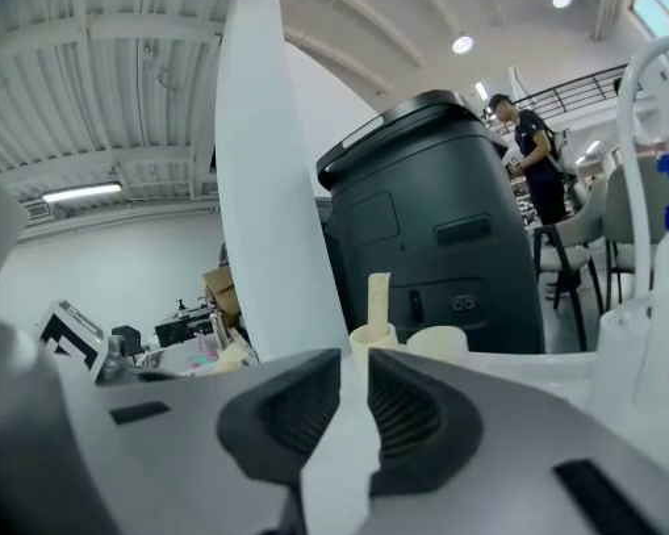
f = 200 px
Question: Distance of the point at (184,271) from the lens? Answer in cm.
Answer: I'd say 303.9 cm.

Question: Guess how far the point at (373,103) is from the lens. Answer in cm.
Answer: That's 440.4 cm.

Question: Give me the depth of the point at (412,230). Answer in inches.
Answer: 17.6 in.

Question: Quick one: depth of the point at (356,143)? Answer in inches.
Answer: Maybe 17.4 in.

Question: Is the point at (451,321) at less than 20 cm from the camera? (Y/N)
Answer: N.

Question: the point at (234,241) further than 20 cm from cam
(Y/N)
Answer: Y.

